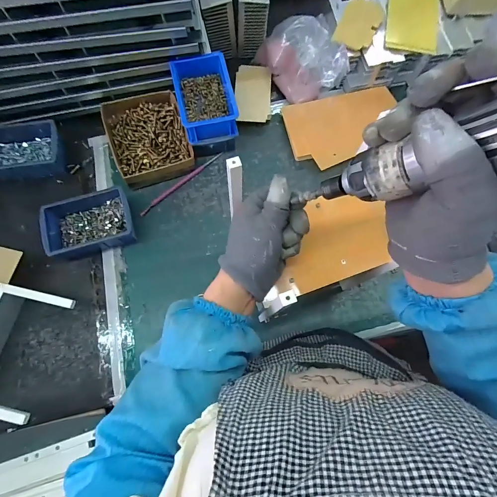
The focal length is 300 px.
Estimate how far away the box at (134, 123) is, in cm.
59.3
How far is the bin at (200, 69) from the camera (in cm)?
55.0
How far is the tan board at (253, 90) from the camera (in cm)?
62.9
